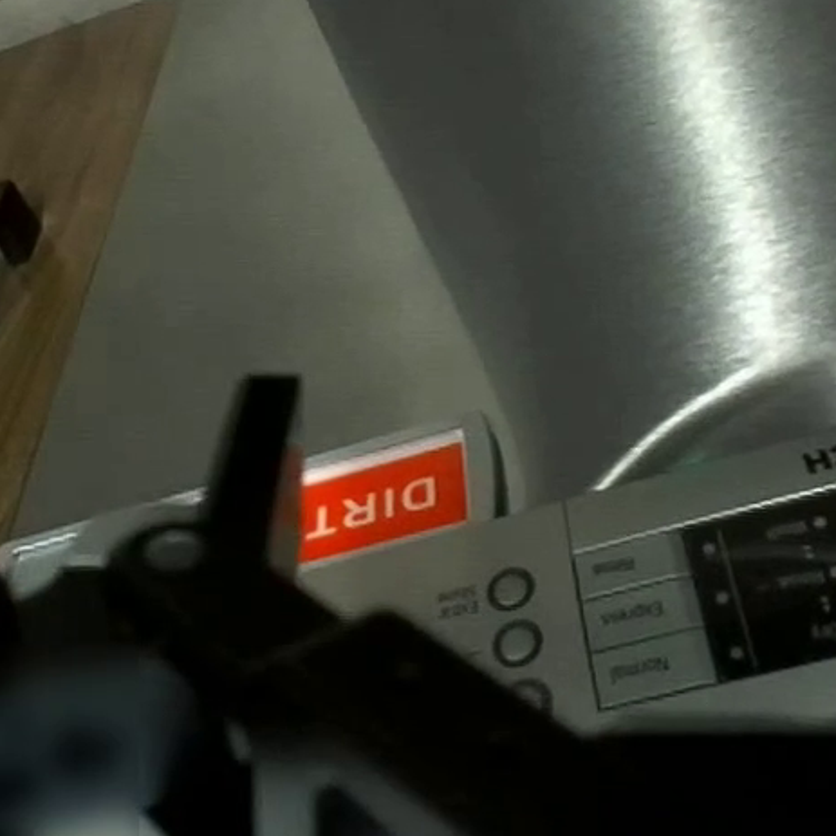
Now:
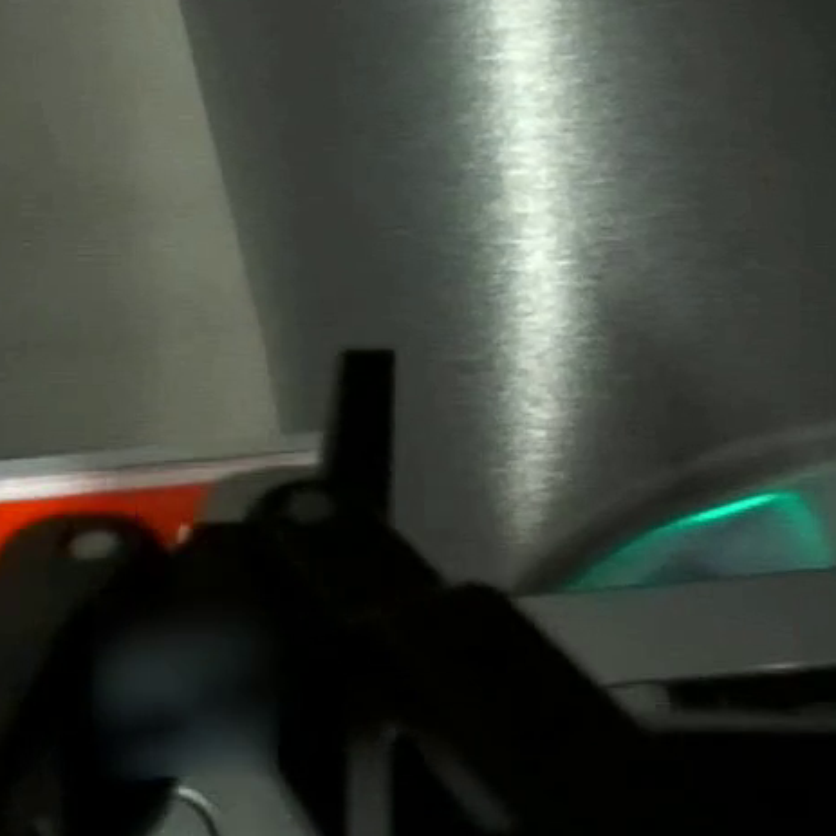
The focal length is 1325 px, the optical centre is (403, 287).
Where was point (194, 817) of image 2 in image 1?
hidden
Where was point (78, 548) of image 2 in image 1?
on the gripper
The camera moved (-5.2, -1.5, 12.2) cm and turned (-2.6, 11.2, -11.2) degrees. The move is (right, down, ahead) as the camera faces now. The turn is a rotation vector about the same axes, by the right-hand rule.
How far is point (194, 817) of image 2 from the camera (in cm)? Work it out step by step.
In image 1: hidden, so can't triangulate
Estimated depth ~ 22.6 cm
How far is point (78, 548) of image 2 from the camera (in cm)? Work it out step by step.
In image 1: it moves with the camera, so can't triangulate
Estimated depth ~ 11.1 cm
